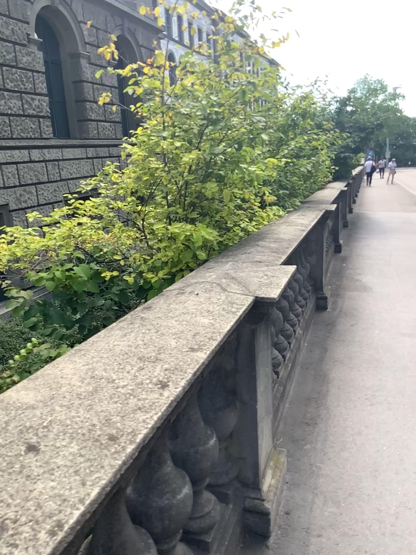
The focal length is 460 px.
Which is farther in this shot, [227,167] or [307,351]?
[307,351]

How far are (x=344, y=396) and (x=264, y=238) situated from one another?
1194 mm

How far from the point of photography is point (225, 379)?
1728 mm

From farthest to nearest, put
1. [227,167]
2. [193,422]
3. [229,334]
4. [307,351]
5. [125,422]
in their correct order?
[307,351] → [227,167] → [229,334] → [193,422] → [125,422]

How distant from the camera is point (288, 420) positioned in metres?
2.73

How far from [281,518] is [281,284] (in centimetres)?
103

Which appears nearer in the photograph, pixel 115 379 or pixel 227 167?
pixel 115 379

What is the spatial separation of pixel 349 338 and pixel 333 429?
1.48 m

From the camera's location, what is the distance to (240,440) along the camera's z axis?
74.3 inches

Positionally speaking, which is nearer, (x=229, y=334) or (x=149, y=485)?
(x=149, y=485)

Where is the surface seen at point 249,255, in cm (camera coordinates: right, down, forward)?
(20, -8, 220)

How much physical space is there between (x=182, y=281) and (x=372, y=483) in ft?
4.49

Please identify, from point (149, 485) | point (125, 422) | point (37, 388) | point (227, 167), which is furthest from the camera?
point (227, 167)

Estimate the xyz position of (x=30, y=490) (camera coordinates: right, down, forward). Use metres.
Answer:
(-0.24, 0.30, 0.63)

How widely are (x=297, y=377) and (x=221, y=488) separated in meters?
1.65

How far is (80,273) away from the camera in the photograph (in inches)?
110

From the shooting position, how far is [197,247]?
2.50 m

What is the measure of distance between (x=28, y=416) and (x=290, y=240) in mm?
2033

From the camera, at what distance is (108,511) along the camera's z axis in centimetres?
102

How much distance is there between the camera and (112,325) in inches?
50.0

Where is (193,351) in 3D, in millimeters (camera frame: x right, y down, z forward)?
(-34, 191, 1095)

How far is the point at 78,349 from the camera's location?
1.11 metres

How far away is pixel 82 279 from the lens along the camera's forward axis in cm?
278
